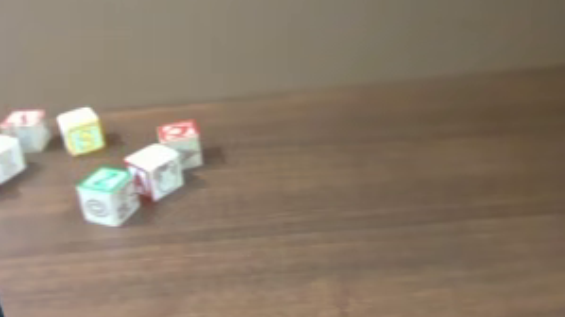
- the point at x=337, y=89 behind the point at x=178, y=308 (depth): 25.7 centimeters
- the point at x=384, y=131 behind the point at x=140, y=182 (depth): 7.6 centimeters
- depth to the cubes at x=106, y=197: 43.7 centimeters
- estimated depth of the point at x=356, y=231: 42.1 centimeters
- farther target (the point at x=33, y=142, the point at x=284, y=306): the point at x=33, y=142
